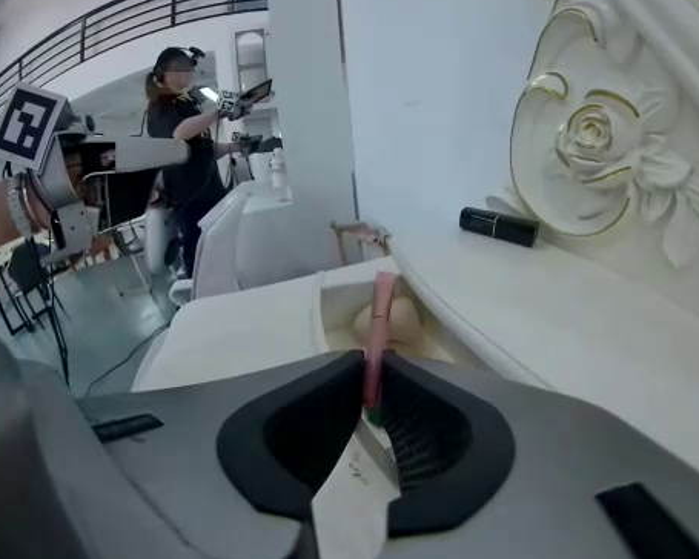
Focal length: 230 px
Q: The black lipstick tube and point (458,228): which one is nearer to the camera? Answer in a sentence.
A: Out of the black lipstick tube and point (458,228), closest to the camera is the black lipstick tube.
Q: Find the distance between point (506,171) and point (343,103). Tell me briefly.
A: As the crow flies, point (506,171) to point (343,103) is 0.696 meters.
